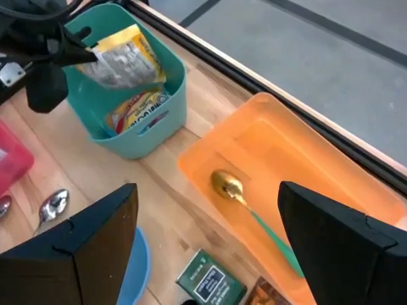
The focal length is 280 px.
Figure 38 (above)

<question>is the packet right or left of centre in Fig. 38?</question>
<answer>Left.</answer>
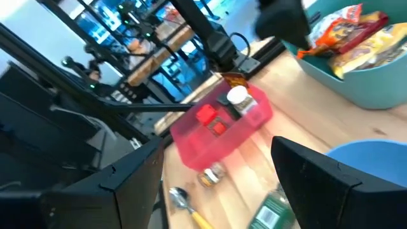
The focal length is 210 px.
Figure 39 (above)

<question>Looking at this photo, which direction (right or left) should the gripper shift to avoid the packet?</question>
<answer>Left.</answer>
